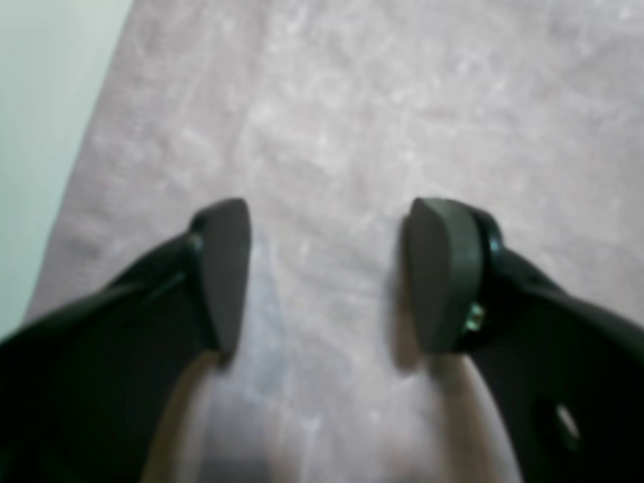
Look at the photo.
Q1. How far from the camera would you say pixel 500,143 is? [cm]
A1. 12.5 centimeters

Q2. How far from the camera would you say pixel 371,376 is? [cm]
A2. 11.5 centimeters

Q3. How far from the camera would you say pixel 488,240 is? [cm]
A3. 7.9 centimeters

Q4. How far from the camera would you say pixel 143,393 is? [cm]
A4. 7.0 centimeters

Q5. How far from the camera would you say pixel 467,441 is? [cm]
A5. 10.9 centimeters

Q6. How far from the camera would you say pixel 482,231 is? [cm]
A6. 8.0 centimeters

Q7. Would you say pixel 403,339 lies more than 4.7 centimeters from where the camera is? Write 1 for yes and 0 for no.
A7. 1

